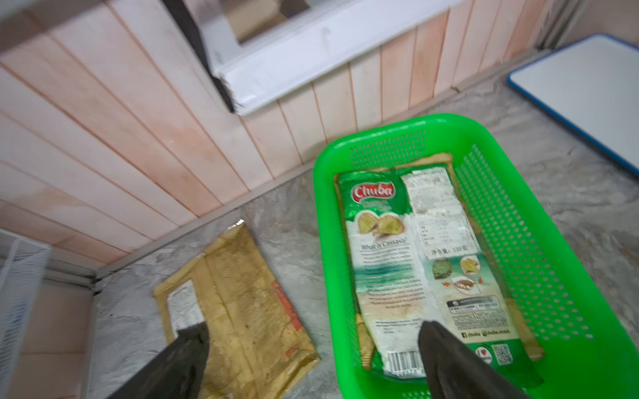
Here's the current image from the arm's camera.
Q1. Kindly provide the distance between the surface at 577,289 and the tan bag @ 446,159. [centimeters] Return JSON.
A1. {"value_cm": 21.8}

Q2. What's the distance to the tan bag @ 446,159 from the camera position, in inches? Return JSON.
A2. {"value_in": 14.7}

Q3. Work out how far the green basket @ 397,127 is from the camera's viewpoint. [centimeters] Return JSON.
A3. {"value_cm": 36.1}

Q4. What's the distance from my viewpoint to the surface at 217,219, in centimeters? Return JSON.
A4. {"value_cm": 49.0}

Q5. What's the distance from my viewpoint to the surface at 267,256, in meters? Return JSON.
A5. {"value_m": 0.419}

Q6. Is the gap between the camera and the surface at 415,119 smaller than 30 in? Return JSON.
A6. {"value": true}

